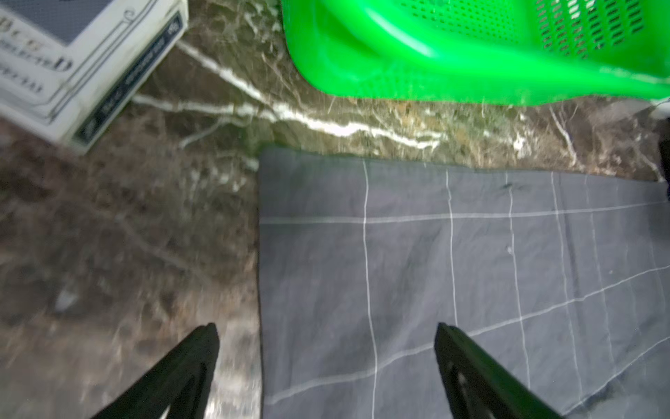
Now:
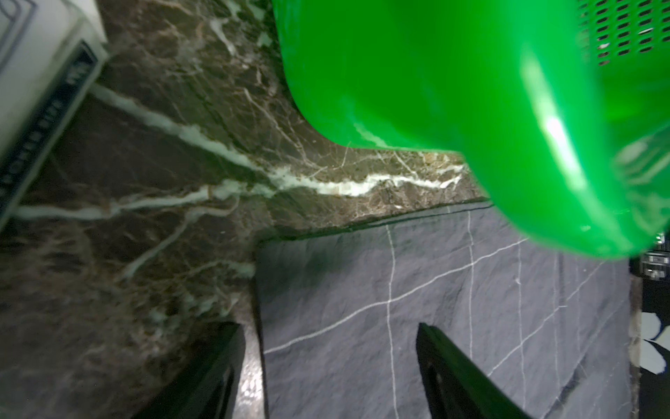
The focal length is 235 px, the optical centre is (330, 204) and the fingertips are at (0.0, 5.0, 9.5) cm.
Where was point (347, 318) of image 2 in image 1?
[326, 221]
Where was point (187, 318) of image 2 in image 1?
[212, 184]
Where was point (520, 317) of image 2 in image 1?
[518, 291]
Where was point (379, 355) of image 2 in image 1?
[354, 263]
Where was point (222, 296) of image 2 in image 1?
[235, 177]
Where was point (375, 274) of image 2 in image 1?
[351, 194]
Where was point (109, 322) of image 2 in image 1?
[168, 170]
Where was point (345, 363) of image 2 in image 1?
[324, 258]
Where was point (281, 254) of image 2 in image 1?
[276, 156]
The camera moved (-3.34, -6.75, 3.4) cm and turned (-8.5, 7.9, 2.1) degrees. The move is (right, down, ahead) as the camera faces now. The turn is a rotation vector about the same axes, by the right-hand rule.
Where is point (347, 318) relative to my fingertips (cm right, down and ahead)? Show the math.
Same point in image 1: (326, 221)
Lens distortion: small
Corrected for the turn = (326, 221) rotated by (8.5, -7.9, -2.1) degrees = (293, 187)
Disparity in y = 187 - 318 = -131 px
Pixels from centre = 187 - 204 = -17 px
Depth = (focal length × move down - pixels from centre × move ahead) / disparity = (235 × (-6.75) - (-17) × 3.4) / (-131) = (-1586.25 - (-57.8)) / (-131) = -1528.45 / (-131) = 11.7 cm
Right of the camera ≈ 0.8 cm
Down from the camera ≈ 5.3 cm
From the fingertips = (right, down, depth) - fingertips = (0.8, 5.3, 11.7) - (0.0, 5.0, 9.5) = (0.8, 0.3, 2.2) cm
Between the fingers? no
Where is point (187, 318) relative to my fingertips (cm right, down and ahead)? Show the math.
Same point in image 1: (212, 184)
Lens distortion: small
Corrected for the turn = (212, 184) rotated by (8.5, -7.9, -2.1) degrees = (163, 150)
Disparity in y = 150 - 318 = -168 px
Pixels from centre = 150 - 204 = -54 px
Depth = (focal length × move down - pixels from centre × move ahead) / disparity = (235 × (-6.75) - (-54) × 3.4) / (-168) = (-1586.25 - (-183.6)) / (-168) = -1402.65 / (-168) = 8.3 cm
Right of the camera ≈ -5.0 cm
Down from the camera ≈ 3.8 cm
From the fingertips = (right, down, depth) - fingertips = (-5.0, 3.8, 8.3) - (0.0, 5.0, 9.5) = (-5.0, -1.2, -1.2) cm
Between the fingers? no
